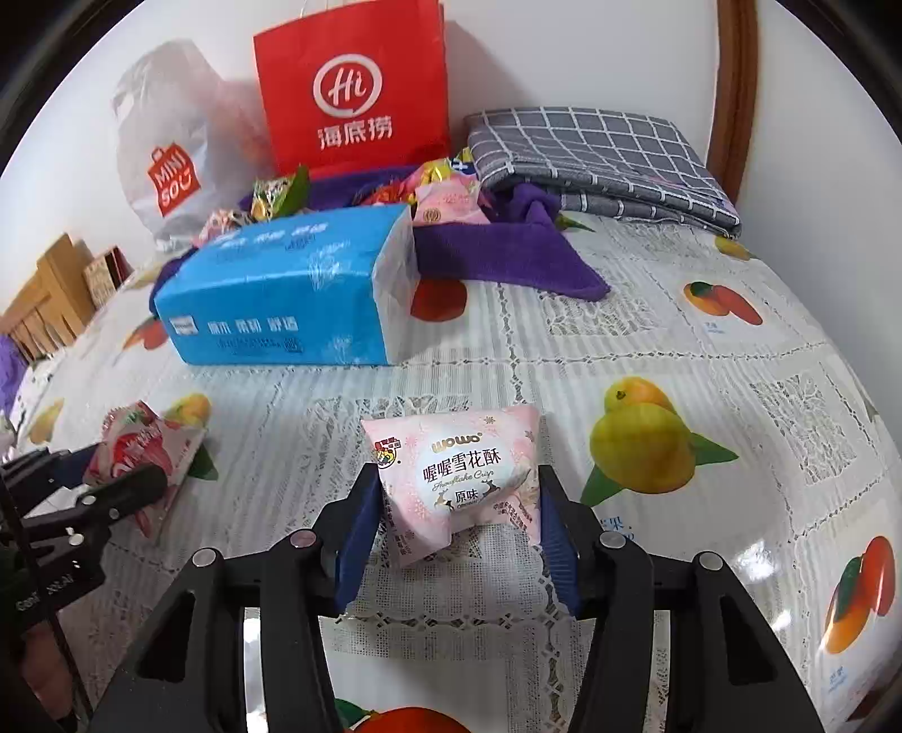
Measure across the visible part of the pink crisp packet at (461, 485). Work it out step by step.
True size ≈ 4.8 cm
Edges: (384, 493), (537, 478)
Apparent size = √((537 - 384)² + (493 - 478)²) = 154 px
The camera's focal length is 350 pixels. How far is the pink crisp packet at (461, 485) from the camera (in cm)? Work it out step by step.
Depth = focal length · true size / apparent size = 350 · 4.8 / 154 = 10.9 cm
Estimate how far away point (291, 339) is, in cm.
16.4
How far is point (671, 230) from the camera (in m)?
0.304
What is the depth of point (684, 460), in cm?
12.7
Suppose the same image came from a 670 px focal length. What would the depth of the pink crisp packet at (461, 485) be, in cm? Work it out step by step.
Depth = focal length · true size / apparent size = 670 · 4.8 / 154 = 20.9 cm
